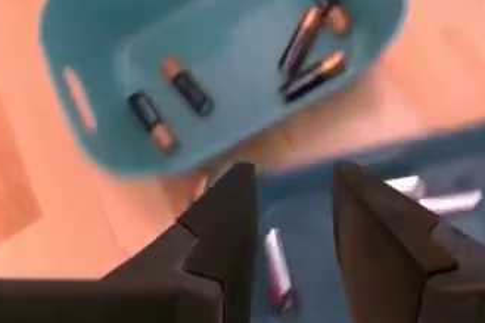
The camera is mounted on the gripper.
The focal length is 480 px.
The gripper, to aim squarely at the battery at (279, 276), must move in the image down.
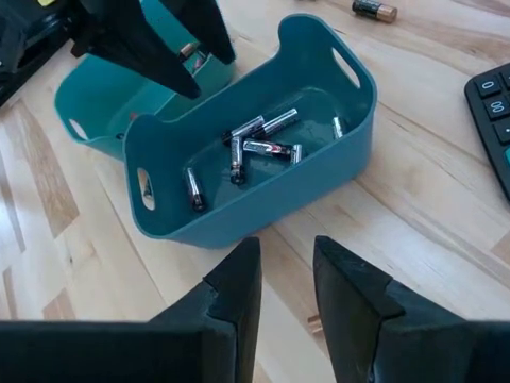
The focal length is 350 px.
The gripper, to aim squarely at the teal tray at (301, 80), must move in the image up.
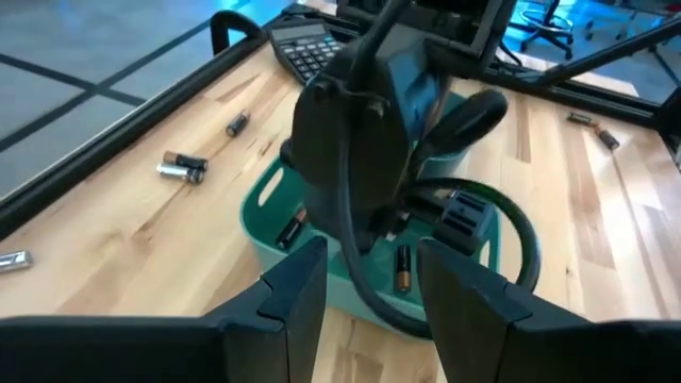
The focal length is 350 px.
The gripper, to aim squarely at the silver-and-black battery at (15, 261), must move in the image down.
